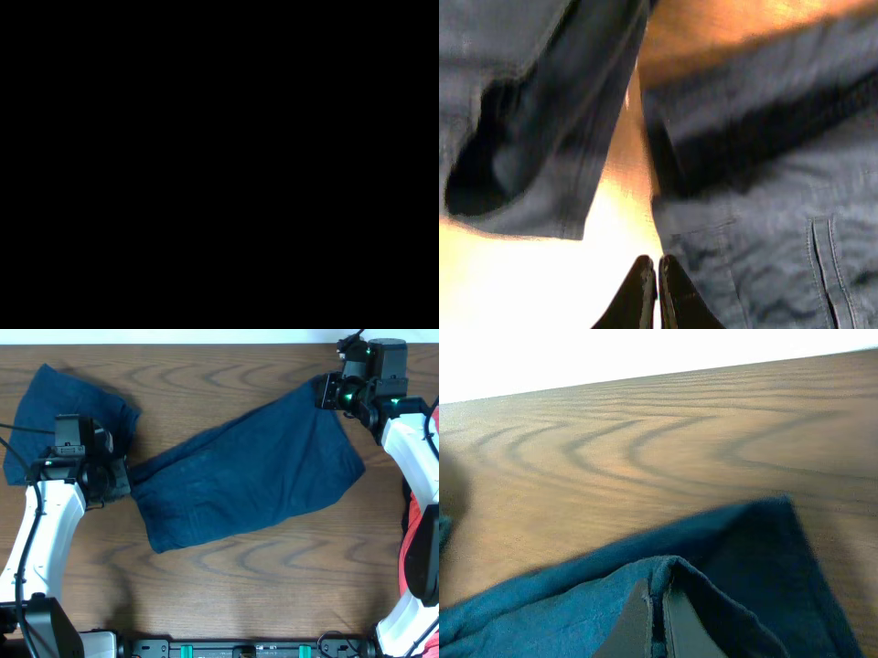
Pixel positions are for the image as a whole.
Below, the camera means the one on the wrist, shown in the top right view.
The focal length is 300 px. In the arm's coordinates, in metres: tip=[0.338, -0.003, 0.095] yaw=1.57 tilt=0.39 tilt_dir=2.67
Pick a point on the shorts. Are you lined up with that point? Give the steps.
Shorts: pixel (801, 210)
Spot straight below the gripper: (626, 198)
Gap right in the image ~ 0.130 m
Gap up in the image ~ -0.013 m
Image right, in the arm's axes = (cos(yaw), sin(yaw)) = (cos(1.57), sin(1.57)) = (0.001, 1.000)
Image up, in the arm's axes = (-sin(yaw), cos(yaw)) = (-1.000, 0.001)
Move = gap right * image right + gap up * image up = 0.130 * (0.001, 1.000) + (-0.013) * (-1.000, 0.001) = (0.013, 0.130) m
New position = tip + move = (0.338, -0.003) + (0.013, 0.130) = (0.351, 0.127) m
Distance to move = sqrt(0.013**2 + 0.130**2) = 0.131 m
Lined up (within 0.02 m)? 0.131 >= 0.02, so no
